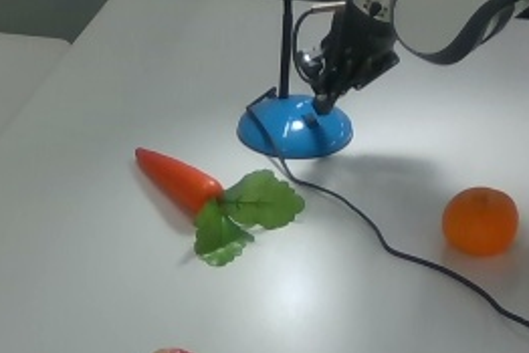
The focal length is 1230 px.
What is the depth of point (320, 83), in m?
1.374
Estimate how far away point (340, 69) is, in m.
1.356
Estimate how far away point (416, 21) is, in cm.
111.7
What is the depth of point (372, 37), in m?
1.293
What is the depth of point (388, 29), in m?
1.284
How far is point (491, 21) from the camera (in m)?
1.092
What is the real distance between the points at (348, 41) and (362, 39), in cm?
1.7
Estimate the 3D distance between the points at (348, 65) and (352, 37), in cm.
5.1
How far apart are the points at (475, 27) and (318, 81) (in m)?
0.287
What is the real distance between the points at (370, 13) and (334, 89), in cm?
15.2
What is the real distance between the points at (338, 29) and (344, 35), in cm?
1.0
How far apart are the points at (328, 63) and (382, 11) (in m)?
0.109
